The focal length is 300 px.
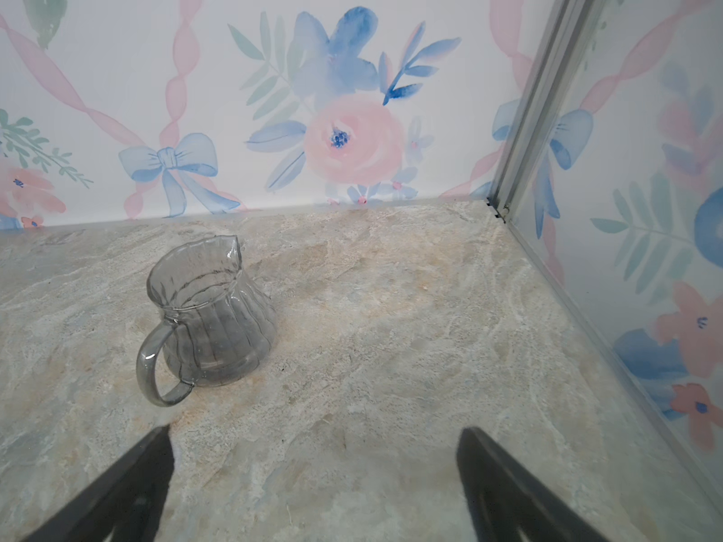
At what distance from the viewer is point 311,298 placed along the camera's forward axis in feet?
1.125

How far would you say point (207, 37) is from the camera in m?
0.336

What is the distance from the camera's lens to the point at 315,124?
0.420 meters

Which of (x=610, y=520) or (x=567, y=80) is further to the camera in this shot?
(x=567, y=80)

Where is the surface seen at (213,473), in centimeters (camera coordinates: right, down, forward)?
(-11.4, 14.7, 22.0)

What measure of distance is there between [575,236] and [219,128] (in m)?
0.477

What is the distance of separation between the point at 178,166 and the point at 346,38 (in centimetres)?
28.7

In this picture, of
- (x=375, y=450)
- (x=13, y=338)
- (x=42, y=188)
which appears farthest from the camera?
(x=42, y=188)

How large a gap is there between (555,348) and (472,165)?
285 mm

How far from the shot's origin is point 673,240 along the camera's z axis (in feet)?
1.022

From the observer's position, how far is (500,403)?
277mm

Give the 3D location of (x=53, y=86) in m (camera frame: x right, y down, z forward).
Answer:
(-0.393, -0.221, 0.331)

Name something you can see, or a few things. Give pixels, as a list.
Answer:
- grey glass jug (211, 319)

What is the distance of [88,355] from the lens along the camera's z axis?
27.5cm

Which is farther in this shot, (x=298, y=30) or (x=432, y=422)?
(x=298, y=30)

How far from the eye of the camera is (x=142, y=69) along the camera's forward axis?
34.1 centimetres

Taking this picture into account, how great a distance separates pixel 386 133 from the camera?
1.461 feet

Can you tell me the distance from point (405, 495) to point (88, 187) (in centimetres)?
56.3
